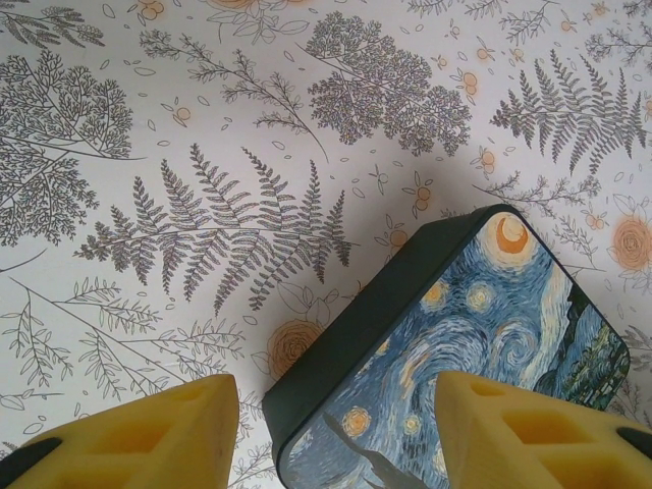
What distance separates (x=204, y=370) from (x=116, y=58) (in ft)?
0.618

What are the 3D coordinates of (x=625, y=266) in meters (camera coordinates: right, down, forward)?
(0.244, 0.018, 0.325)

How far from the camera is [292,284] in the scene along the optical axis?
0.248 metres

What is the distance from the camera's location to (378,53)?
10.79 inches

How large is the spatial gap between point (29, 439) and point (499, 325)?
0.822 ft

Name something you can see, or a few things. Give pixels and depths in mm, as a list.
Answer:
- tabletop (205, 153): 239 mm
- tin (458, 347): 193 mm

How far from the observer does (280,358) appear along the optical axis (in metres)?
0.243

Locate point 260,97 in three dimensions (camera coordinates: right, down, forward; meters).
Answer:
(-0.044, -0.093, 0.250)

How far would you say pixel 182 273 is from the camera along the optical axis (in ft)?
0.758

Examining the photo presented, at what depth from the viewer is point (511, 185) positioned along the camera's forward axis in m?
0.298

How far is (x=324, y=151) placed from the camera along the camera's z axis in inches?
10.20

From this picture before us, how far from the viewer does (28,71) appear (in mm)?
216

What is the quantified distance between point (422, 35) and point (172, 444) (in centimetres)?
30.2

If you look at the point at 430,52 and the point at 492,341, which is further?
the point at 430,52

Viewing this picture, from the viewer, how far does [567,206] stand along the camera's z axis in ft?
1.023

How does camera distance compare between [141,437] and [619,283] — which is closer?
[141,437]

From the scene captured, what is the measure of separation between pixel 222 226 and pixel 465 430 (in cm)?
19.3

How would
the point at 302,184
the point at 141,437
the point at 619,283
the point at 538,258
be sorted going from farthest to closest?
1. the point at 619,283
2. the point at 302,184
3. the point at 538,258
4. the point at 141,437
